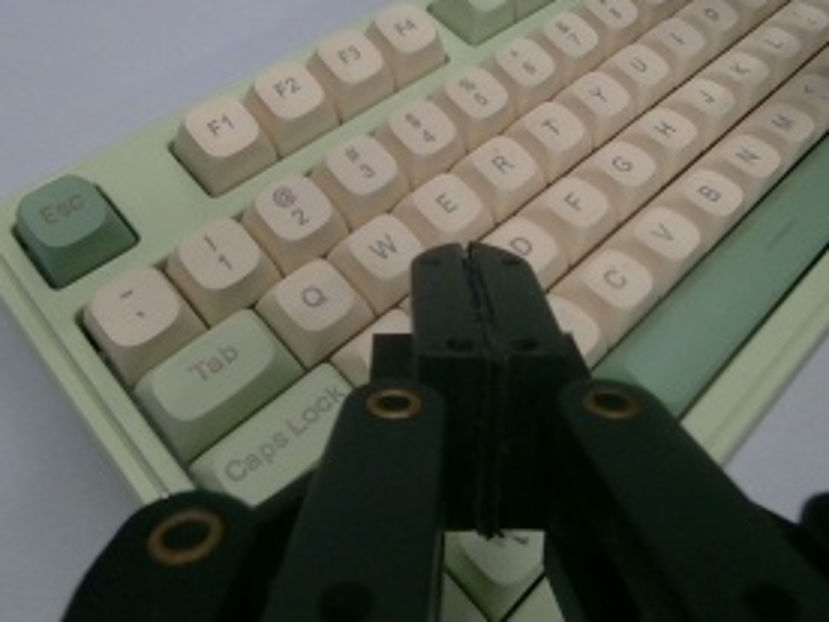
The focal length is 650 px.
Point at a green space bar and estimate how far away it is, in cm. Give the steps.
Pixel: (680, 344)
Edges: (728, 235), (785, 293)
Size in pixels = √((785 - 728)² + (293 - 235)²) = 81 px
Actual size ≈ 1.8 cm
Depth = focal length · actual size / size in pixels = 650 · 1.8 / 81 = 14.4 cm
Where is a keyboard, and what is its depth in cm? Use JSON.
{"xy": [620, 109], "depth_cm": 17.2}
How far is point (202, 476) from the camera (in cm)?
11.5
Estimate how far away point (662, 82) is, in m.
0.180
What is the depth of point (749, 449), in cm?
15.1
